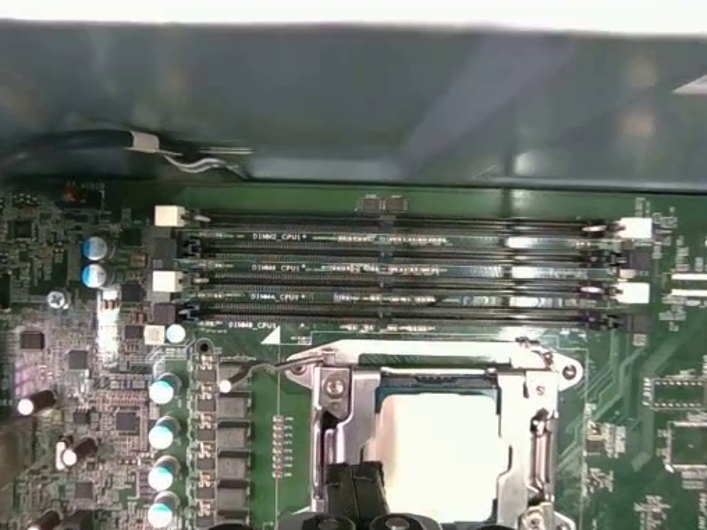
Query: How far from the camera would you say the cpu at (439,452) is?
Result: about 18.7 cm
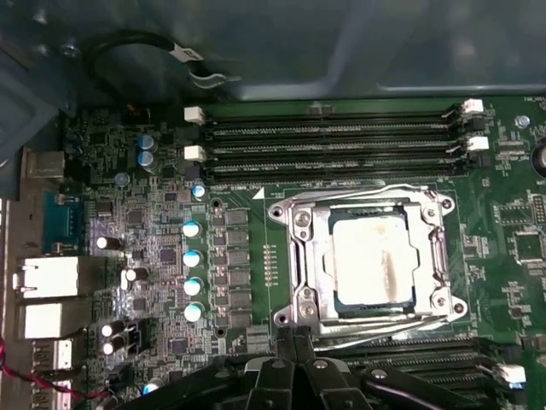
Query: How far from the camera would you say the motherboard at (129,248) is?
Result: about 17.8 cm
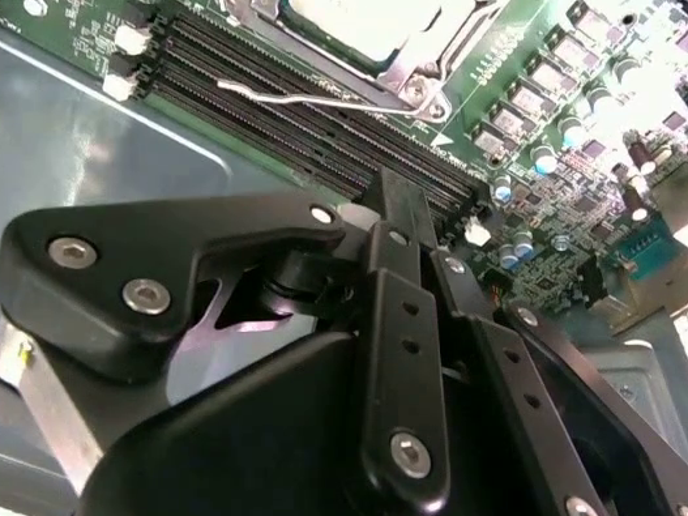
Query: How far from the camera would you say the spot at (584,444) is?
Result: about 10.1 cm
